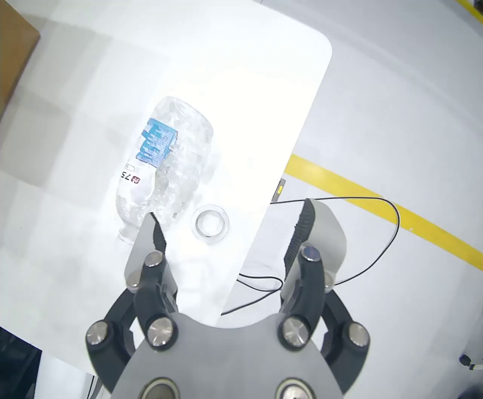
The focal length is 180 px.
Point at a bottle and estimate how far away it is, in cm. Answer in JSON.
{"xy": [161, 173], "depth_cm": 19.7}
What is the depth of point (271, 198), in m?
0.25
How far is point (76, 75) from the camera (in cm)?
22.8
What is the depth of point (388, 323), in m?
0.85
